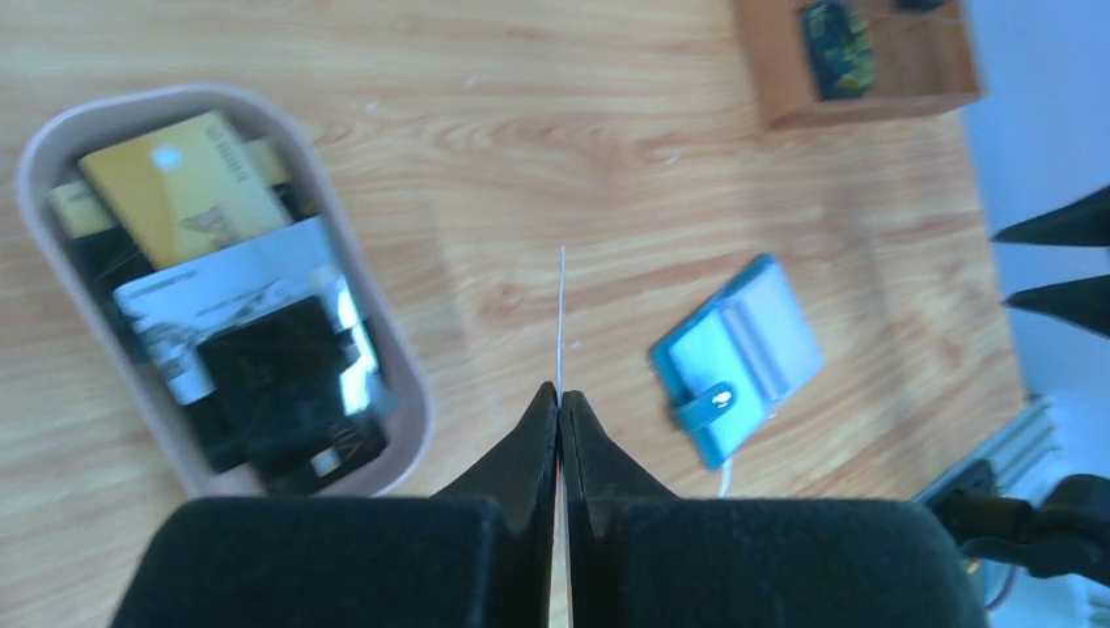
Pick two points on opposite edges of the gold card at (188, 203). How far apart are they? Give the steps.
Physical size ≈ 5.3 cm
Edges: (162, 128), (206, 253)
Size in pixels = sqrt((206 - 162)^2 + (253 - 128)^2) = 133 px
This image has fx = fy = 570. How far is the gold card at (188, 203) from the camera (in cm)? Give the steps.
Distance from the camera = focal length * physical size / size in pixels = 570 * 5.3 / 133 = 22.7 cm
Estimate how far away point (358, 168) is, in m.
0.303
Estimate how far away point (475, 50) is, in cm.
34.9
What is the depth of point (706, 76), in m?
0.460
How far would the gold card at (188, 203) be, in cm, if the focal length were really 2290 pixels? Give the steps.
Distance from the camera = focal length * physical size / size in pixels = 2290 * 5.3 / 133 = 91.3 cm
